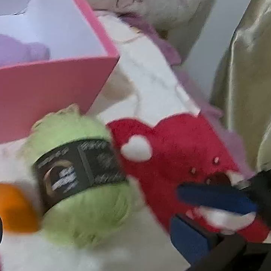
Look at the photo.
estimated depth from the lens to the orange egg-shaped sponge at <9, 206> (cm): 19.2
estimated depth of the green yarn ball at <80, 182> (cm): 19.7
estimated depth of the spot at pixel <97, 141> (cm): 21.9
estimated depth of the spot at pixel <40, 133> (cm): 22.1
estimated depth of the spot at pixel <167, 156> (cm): 32.7
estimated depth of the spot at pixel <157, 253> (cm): 25.7
